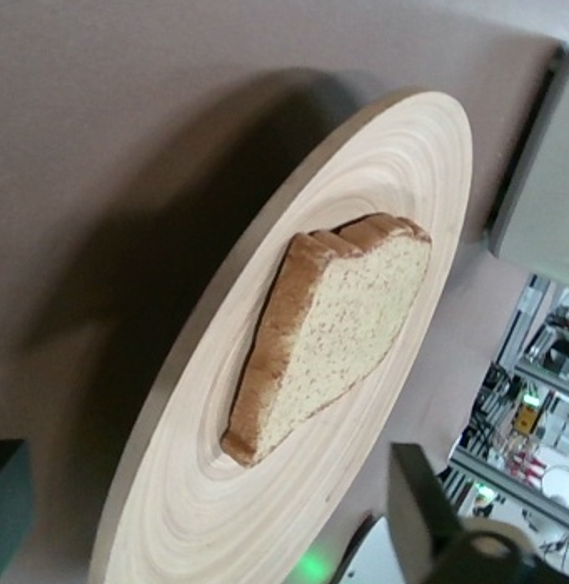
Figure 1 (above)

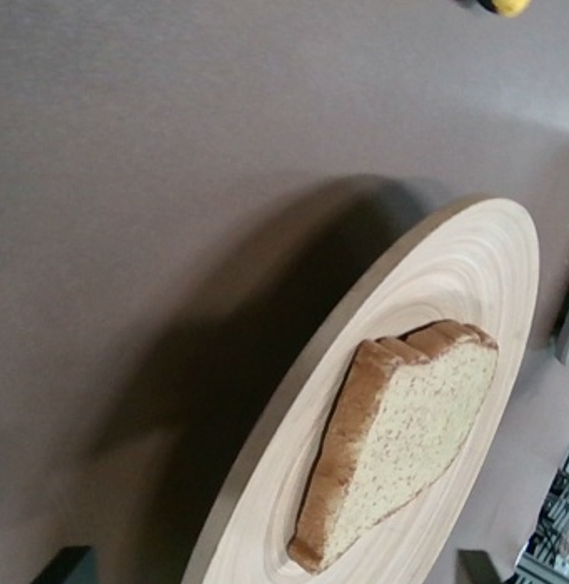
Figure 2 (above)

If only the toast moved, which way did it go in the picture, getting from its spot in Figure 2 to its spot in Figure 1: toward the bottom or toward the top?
toward the top
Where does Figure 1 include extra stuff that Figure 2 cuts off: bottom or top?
bottom
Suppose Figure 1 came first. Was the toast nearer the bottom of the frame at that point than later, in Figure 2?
no
